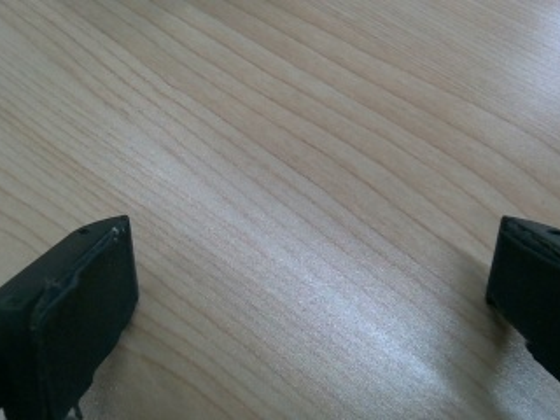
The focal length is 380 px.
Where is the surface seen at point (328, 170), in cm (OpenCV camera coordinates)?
(1.5, -1.2, 11.6)

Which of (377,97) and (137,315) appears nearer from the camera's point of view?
(137,315)

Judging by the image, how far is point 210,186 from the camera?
0.114 m

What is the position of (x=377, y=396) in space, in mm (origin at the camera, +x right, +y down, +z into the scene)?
(23, 43, 88)

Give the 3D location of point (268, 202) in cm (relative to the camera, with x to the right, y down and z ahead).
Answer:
(-0.3, -0.2, 11.1)

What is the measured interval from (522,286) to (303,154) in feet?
0.222

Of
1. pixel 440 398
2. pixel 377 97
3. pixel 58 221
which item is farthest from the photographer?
pixel 377 97

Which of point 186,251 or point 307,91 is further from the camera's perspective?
point 307,91

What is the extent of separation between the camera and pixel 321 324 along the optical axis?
0.096 metres

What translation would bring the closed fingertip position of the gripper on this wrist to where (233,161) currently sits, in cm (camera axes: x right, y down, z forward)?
(-2.2, -2.1, 0.5)

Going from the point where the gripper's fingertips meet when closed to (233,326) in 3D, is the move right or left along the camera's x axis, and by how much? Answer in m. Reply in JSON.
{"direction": "left", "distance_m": 0.020}

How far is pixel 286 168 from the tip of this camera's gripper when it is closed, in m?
0.020

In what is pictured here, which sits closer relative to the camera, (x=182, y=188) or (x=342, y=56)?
(x=182, y=188)

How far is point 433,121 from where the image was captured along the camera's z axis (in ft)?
0.409

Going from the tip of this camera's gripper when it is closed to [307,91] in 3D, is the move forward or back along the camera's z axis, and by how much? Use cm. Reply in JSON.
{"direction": "forward", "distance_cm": 1.8}

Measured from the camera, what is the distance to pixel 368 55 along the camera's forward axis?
0.456 feet

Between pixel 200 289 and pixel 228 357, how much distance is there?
19mm

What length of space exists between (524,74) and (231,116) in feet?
0.342

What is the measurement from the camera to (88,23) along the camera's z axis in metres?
0.147

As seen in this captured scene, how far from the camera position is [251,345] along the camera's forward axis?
93 mm

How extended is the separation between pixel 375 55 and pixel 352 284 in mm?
87

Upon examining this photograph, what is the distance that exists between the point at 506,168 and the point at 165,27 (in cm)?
13.1

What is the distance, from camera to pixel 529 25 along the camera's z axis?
0.480 feet

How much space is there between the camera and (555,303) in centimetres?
6.7

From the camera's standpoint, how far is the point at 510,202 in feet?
0.364

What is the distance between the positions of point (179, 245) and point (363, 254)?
0.050 metres

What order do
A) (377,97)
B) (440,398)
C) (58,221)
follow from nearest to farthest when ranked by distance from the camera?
(440,398), (58,221), (377,97)
